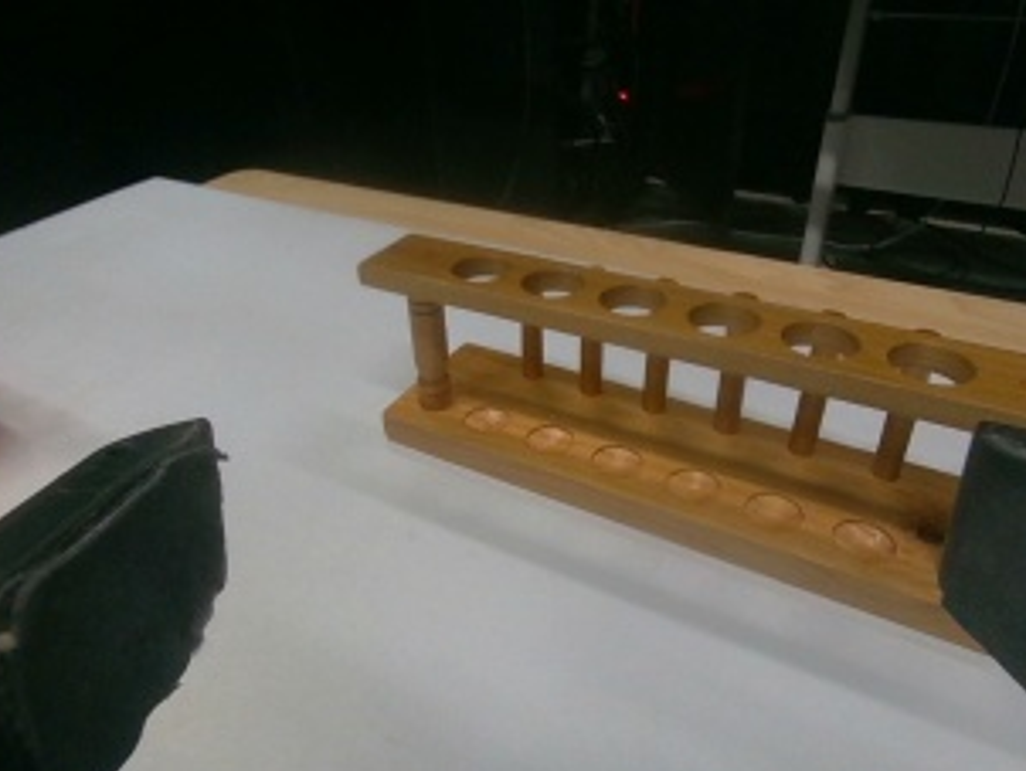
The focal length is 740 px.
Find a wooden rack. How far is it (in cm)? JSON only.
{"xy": [820, 511], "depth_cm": 26.0}
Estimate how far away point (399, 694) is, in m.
0.227
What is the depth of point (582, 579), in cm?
26.0
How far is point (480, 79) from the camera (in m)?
1.526
